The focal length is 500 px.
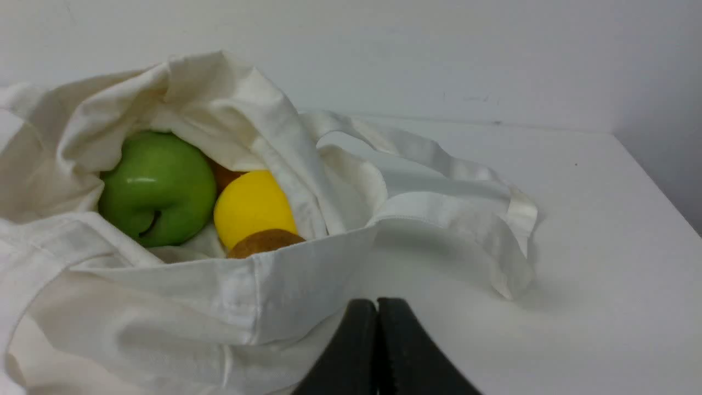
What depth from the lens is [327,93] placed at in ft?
1.956

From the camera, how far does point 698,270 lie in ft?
1.408

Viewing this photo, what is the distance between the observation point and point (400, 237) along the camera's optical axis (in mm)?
418

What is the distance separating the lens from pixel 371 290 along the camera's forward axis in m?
0.364

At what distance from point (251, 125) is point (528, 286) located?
0.797ft

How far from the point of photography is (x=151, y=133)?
0.336m

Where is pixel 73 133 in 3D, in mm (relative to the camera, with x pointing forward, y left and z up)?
(289, 160, 40)

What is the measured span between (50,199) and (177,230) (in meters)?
0.082

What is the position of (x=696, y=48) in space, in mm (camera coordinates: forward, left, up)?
(562, -392, 175)

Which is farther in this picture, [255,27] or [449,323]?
[255,27]

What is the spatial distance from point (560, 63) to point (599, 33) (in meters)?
0.049

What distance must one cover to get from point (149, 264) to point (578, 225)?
1.253 feet

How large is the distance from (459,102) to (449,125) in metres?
0.031

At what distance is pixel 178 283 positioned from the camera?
241mm

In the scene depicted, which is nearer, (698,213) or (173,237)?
(173,237)

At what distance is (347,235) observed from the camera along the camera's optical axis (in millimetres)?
277

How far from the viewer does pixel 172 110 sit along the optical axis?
327 mm

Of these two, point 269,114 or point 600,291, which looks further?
point 600,291

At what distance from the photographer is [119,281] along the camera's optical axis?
23.1 cm

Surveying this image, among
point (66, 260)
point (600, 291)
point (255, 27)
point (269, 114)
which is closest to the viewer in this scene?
point (66, 260)

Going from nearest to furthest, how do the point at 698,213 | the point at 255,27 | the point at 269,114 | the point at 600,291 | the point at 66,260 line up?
the point at 66,260, the point at 269,114, the point at 600,291, the point at 255,27, the point at 698,213

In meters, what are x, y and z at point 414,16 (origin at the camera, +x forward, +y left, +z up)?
(0.537, -0.069, 0.200)

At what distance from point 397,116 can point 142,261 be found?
0.433 meters
